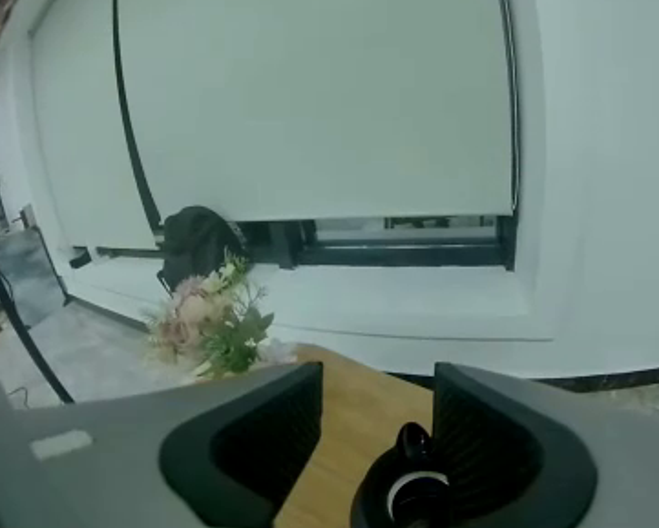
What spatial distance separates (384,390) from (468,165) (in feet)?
2.15

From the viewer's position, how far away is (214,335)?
0.38 metres

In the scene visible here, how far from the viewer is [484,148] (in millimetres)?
677

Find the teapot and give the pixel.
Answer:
(404,501)

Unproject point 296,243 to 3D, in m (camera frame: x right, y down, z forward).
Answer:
(-0.147, -0.088, 1.227)

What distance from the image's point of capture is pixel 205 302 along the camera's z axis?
1.245 feet

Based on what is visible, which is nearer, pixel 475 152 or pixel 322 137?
pixel 475 152

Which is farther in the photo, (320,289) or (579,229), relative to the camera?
(320,289)

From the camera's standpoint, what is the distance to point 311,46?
0.72 meters

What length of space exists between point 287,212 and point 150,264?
1195 millimetres

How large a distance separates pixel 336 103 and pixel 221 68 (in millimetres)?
504

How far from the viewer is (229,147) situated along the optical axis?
1.02 m

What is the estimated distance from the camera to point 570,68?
0.35m

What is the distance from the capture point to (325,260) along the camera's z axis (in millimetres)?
1189

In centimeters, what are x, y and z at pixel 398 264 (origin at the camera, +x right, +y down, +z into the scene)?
(26.7, 0.3, 104.3)

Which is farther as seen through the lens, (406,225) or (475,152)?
(406,225)

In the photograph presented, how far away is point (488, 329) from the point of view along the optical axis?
735 millimetres

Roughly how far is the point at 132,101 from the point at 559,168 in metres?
1.78
